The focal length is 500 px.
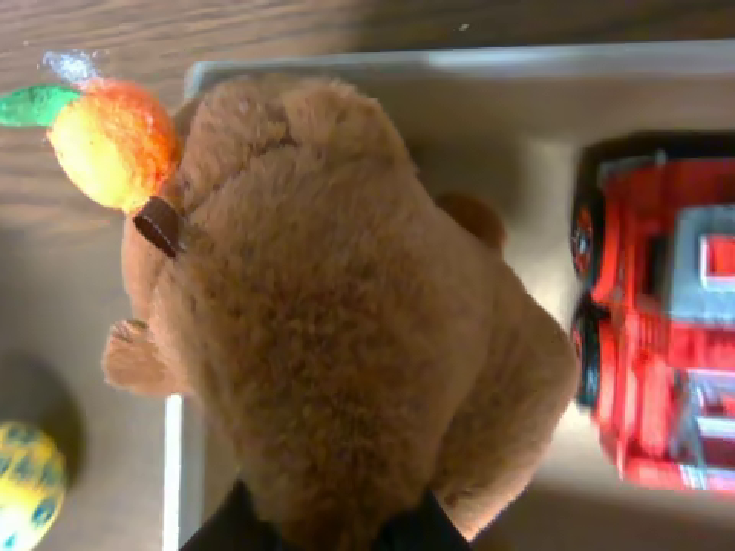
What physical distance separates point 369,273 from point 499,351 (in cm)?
3.0

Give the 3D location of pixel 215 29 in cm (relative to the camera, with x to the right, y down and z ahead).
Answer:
(-6.9, -11.1, 21.8)

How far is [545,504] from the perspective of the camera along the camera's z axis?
200mm

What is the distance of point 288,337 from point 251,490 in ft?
0.070

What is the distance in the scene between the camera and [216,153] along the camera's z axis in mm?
84

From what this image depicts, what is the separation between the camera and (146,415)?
0.244 m

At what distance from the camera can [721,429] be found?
13.1 centimetres

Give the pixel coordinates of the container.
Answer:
(455,65)

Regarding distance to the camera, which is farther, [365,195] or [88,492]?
[88,492]

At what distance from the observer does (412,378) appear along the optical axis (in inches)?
2.91

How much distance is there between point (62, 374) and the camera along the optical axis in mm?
255

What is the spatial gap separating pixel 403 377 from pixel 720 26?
0.184m

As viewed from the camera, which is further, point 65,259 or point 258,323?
point 65,259

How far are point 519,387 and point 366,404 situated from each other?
35 millimetres

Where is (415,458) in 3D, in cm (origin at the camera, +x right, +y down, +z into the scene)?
(0.7, 2.6, 7.0)

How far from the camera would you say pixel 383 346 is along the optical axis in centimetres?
7.4

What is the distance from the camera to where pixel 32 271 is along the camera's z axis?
253 mm
